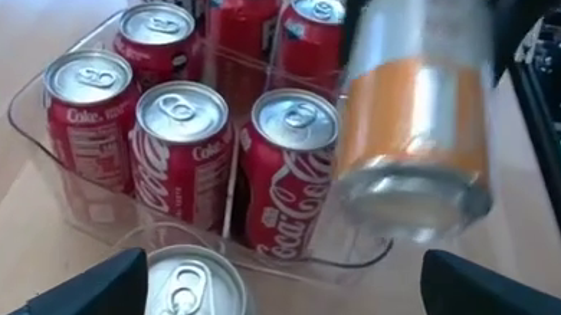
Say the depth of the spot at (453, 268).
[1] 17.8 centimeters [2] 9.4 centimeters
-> [2] 9.4 centimeters
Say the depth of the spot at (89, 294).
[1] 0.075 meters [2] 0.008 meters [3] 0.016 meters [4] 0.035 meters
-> [1] 0.075 meters
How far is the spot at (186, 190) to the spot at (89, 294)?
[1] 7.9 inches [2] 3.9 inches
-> [1] 7.9 inches
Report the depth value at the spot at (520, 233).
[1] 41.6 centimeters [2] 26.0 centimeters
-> [1] 41.6 centimeters
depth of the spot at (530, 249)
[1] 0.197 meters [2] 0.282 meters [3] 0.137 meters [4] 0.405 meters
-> [4] 0.405 meters
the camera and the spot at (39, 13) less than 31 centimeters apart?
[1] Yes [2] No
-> [2] No
